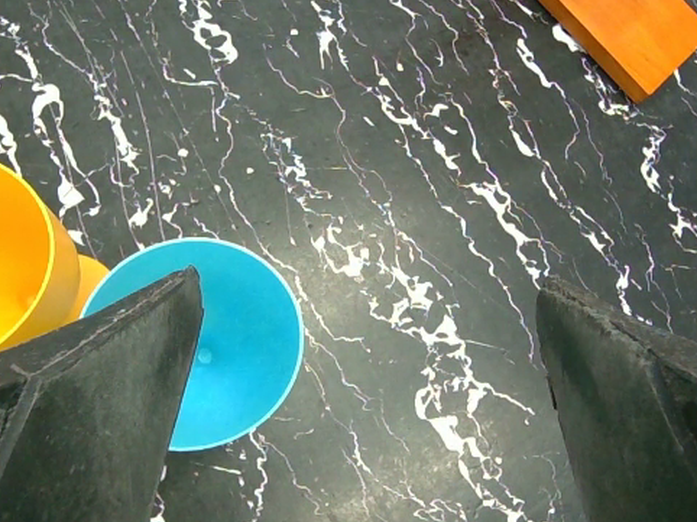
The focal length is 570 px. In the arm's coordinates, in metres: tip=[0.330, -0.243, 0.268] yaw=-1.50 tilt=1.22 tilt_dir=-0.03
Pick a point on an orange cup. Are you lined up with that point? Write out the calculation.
Orange cup: pixel (2, 285)
Where the gripper would land if lowered vertically: (272, 364)
Error right in the picture ≈ -0.152 m
Error up in the picture ≈ 0.032 m
Picture right, in the arm's axes = (cos(yaw), sin(yaw)) = (cos(-1.50), sin(-1.50)) = (0.071, -0.997)
Picture up, in the arm's axes = (-sin(yaw), cos(yaw)) = (0.997, 0.071)
Move = error right * picture right + error up * picture up = -0.152 * (0.071, -0.997) + 0.032 * (0.997, 0.071) = (0.021, 0.154) m
Goal = tip + move = (0.330, -0.243) + (0.021, 0.154) = (0.351, -0.089) m
Length of the move = sqrt(0.021^2 + 0.154^2) = 0.155 m
Lined up (within 0.02 m)? 0.155 >= 0.02, so no
